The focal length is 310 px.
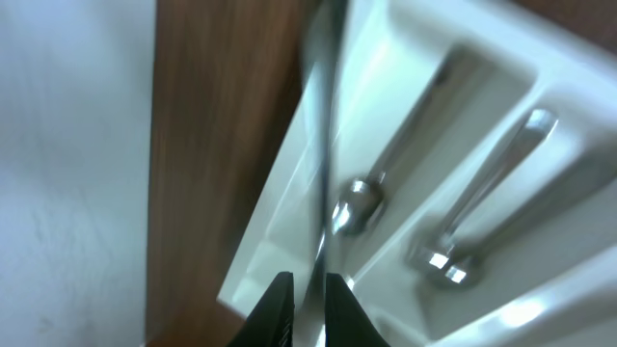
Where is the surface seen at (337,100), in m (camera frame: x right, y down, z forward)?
(0.026, -0.058, 0.254)

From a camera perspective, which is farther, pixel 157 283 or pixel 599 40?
pixel 157 283

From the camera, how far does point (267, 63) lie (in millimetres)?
279

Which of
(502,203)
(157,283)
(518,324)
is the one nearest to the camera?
(502,203)

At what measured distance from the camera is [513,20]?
15.9 centimetres

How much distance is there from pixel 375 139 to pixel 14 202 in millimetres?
337

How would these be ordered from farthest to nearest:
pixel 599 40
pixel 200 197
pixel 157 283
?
pixel 157 283 > pixel 200 197 > pixel 599 40

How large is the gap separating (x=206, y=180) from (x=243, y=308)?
0.610 ft

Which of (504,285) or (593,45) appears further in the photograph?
(504,285)

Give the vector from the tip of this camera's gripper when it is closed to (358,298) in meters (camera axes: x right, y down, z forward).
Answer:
(0.054, 0.094, 0.225)

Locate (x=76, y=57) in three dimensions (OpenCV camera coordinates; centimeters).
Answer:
(-19.5, -9.8, 26.4)

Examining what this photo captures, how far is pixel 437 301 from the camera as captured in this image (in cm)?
31.9

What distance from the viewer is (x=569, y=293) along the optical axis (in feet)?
0.88

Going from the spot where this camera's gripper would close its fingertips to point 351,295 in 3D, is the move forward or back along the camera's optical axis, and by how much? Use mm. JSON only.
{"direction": "back", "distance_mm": 20}

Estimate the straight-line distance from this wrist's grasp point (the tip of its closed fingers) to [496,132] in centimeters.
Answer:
16.0

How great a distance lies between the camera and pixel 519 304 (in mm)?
242

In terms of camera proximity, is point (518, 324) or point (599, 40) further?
point (518, 324)

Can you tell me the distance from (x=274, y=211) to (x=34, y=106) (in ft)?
0.72

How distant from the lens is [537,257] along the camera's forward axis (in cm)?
23.8

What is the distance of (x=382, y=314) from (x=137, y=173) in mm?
358

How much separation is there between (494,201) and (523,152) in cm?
4.7

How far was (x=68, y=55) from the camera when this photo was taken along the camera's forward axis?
257 mm

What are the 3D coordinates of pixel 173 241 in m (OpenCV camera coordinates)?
(-0.219, 0.114, 0.515)

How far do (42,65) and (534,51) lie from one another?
33.7cm

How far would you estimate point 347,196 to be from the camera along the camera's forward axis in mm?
303

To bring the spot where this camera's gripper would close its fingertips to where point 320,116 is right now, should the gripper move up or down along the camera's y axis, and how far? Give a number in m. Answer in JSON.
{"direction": "up", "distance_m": 0.078}

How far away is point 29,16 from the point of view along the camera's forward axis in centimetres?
21.9
